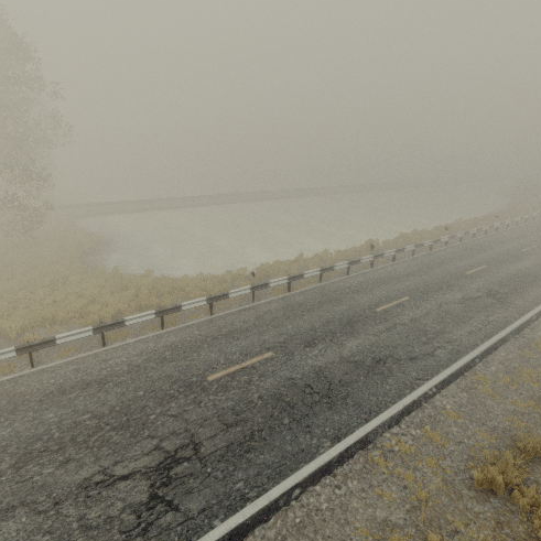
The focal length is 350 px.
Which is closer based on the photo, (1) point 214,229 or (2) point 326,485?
(2) point 326,485

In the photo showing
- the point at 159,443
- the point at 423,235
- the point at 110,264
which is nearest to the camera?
the point at 159,443

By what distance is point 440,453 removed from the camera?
7.96 metres

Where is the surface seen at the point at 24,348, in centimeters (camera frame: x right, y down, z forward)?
(-712, 224, 1021)

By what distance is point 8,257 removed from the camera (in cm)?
2007

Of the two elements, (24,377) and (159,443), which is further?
(24,377)

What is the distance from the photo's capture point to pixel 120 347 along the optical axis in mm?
11563

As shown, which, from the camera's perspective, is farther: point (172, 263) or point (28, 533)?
point (172, 263)

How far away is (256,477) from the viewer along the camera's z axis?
7.11 meters

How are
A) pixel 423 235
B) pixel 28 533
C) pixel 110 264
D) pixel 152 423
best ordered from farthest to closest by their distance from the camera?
pixel 423 235 → pixel 110 264 → pixel 152 423 → pixel 28 533

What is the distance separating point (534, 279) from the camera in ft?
58.4

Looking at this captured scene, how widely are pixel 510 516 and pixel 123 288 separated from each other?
16.0 metres

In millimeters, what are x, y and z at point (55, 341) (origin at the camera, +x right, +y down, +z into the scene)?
(-6500, 2100, 10665)

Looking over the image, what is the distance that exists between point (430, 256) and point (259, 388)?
53.6 feet

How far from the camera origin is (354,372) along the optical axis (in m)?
10.3

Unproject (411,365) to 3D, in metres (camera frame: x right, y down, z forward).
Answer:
(4.15, 2.76, 10.71)

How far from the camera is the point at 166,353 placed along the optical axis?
1114cm

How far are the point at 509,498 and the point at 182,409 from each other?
6.89 metres

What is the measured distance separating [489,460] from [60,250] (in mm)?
24703
